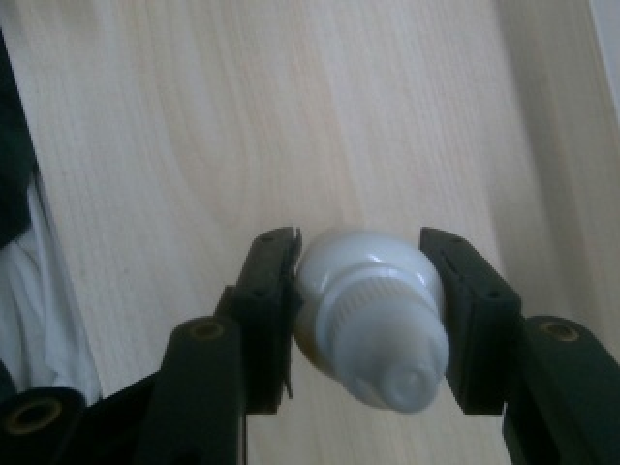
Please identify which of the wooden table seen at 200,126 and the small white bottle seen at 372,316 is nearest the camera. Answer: The small white bottle.
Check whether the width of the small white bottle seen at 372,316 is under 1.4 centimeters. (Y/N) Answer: N.
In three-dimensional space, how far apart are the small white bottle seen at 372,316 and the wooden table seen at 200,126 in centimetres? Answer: ~11.1 centimeters.
